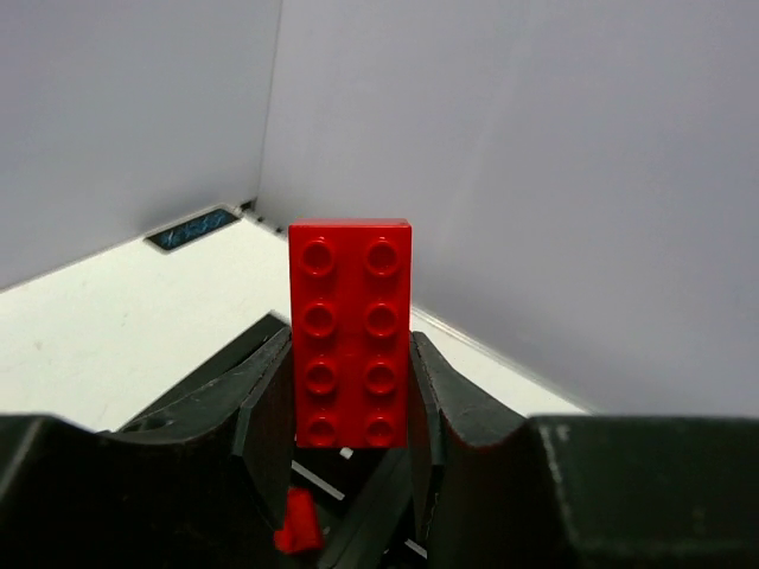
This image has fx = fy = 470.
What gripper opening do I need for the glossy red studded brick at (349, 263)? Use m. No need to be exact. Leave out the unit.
0.03

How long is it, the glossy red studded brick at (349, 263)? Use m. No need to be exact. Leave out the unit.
0.06

